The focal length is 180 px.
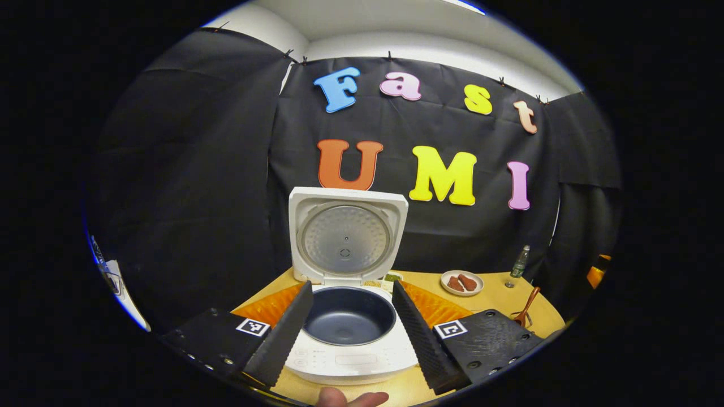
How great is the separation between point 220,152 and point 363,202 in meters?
0.68

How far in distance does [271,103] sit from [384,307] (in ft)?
3.49

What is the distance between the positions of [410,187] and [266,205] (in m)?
0.71

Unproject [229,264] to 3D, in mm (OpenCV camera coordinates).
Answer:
(-618, 307, 642)

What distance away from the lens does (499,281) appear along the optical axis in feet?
1.86

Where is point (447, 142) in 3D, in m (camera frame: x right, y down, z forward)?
(0.406, -0.347, 0.737)

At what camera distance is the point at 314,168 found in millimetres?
832

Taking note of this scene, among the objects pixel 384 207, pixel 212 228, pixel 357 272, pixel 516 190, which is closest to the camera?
pixel 384 207

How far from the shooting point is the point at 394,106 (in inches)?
29.25

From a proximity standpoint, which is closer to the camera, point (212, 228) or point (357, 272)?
point (357, 272)

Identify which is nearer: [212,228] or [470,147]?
[212,228]

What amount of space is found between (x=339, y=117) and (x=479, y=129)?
720 mm

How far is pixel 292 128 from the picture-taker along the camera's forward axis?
0.79 metres

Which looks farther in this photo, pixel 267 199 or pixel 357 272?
pixel 267 199

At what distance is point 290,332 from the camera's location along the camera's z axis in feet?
0.25

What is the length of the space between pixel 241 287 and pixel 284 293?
2.938ft

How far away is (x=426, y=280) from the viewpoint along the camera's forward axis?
2.095 feet

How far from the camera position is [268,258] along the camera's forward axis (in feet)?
2.84

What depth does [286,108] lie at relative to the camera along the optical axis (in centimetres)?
76.1

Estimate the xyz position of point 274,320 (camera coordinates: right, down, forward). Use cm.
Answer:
(-4.9, 7.4, 7.5)

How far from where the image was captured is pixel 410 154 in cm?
77.7

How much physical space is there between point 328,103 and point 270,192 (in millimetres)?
600

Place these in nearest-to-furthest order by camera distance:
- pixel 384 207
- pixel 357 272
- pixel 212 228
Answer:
pixel 384 207, pixel 357 272, pixel 212 228
